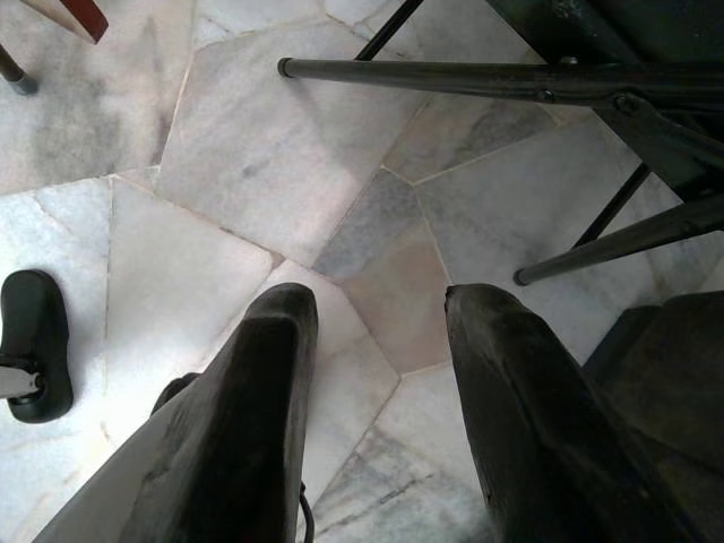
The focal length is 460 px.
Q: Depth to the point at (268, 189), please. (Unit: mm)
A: 627 mm
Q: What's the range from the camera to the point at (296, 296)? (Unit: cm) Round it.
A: 9 cm
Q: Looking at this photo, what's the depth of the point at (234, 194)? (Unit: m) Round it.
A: 0.62 m
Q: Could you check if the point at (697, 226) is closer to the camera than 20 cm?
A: No
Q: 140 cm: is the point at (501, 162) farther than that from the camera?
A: No
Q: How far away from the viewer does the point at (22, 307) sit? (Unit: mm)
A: 578 mm
